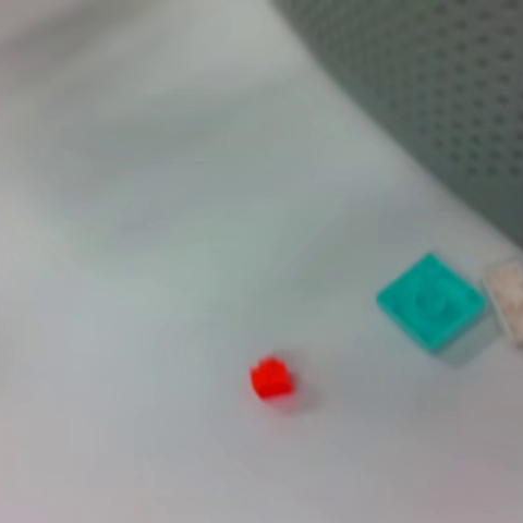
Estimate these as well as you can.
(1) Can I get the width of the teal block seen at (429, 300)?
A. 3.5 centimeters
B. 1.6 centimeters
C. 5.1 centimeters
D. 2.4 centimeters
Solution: A
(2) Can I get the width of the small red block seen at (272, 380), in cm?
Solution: 1.7 centimeters
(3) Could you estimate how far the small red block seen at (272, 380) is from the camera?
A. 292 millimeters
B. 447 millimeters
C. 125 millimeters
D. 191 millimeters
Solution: A
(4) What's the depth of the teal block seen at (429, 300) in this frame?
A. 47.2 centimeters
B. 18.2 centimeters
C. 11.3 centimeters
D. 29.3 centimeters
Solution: D
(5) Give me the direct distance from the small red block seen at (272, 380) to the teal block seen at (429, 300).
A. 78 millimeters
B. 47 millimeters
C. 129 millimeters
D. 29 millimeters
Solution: A
